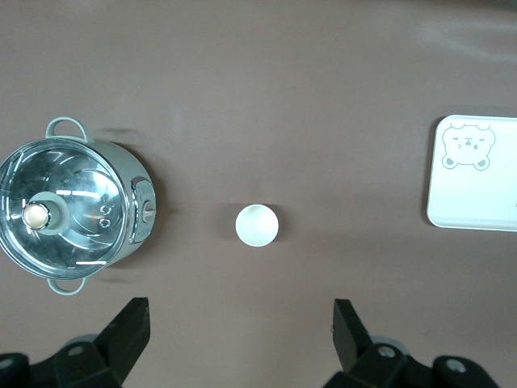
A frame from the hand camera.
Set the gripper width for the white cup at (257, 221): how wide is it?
0.075 meters
